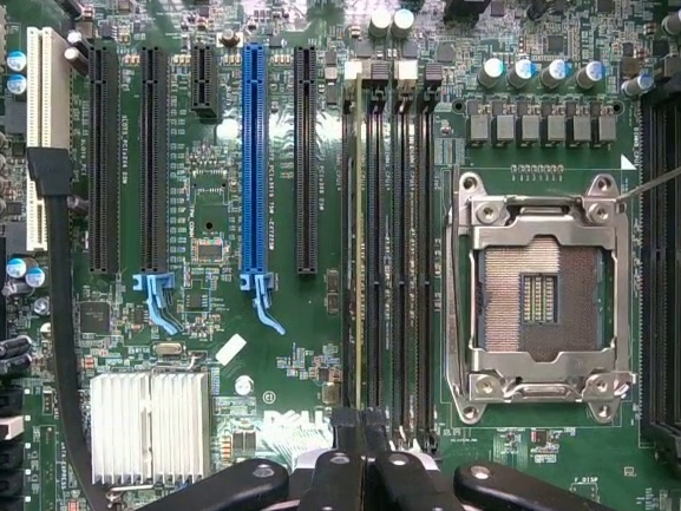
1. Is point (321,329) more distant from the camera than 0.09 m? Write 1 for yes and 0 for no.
1
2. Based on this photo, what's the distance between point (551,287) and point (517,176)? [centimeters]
4.8
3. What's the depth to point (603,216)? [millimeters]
191
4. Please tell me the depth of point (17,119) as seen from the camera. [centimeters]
18.4
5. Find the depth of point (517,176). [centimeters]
19.6
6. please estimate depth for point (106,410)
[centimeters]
17.6
